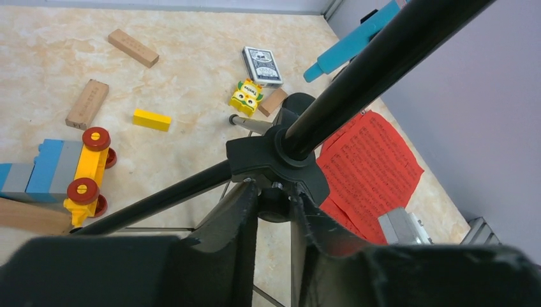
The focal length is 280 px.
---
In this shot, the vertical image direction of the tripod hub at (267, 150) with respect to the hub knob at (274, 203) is up.
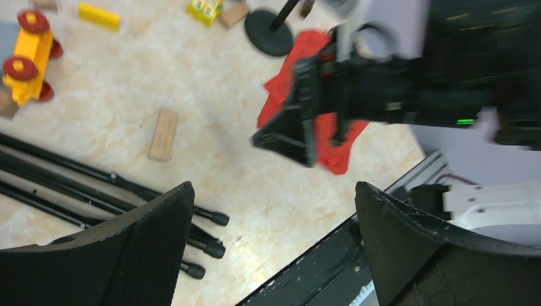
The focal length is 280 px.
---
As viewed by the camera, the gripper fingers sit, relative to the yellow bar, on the right.
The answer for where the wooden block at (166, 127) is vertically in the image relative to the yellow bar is down.
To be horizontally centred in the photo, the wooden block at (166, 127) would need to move right.
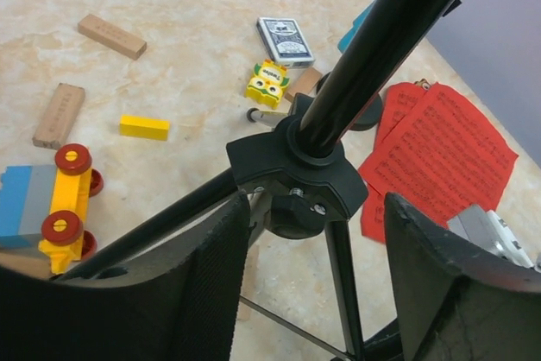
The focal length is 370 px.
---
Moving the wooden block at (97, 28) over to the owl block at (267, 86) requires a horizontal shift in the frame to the right.
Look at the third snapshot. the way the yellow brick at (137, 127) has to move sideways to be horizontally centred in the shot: right.
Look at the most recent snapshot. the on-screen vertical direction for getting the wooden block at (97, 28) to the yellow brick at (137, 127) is down
